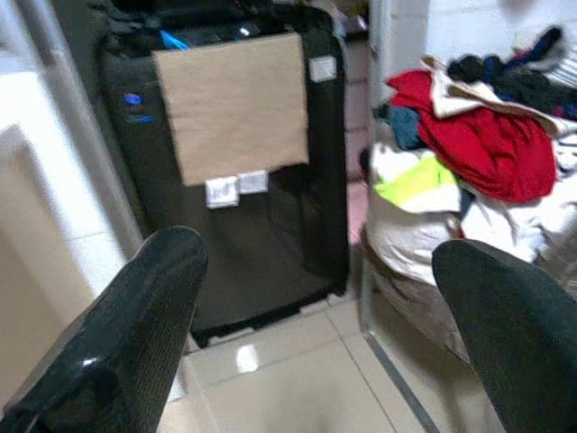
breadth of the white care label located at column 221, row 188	7.4cm
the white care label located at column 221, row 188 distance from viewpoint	84.1cm
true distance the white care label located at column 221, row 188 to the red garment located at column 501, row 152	56.7cm
